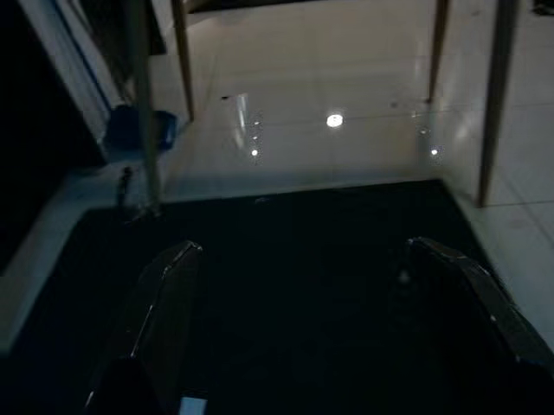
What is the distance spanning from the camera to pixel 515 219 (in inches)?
41.57

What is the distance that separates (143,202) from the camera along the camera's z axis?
123.6 cm

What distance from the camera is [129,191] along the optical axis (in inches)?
50.63

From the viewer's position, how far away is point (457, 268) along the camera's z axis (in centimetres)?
8.6

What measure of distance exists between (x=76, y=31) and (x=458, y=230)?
1458 mm

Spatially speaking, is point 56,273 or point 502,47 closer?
point 502,47

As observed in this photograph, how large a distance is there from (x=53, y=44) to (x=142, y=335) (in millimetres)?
1409

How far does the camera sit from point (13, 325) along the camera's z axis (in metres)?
0.93

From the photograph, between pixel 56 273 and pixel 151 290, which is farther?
pixel 56 273

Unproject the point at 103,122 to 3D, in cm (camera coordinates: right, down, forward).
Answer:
(-71.3, -33.6, 142.0)

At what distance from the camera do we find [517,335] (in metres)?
0.07

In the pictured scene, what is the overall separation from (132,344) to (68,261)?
1183mm

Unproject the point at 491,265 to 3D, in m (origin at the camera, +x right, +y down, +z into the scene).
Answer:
(0.562, 0.161, 0.946)

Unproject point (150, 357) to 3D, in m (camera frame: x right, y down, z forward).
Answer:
(-0.025, 0.030, 0.069)

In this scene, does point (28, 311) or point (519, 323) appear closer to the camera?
point (519, 323)

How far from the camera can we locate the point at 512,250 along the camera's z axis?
3.202 feet

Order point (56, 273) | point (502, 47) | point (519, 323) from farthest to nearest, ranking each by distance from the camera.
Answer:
point (56, 273) > point (502, 47) > point (519, 323)

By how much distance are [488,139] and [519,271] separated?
0.36 m

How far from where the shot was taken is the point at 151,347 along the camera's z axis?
0.07m

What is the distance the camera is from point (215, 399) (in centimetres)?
75.9

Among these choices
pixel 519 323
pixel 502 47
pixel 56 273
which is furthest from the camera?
pixel 56 273

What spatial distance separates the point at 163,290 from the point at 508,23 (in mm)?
1008
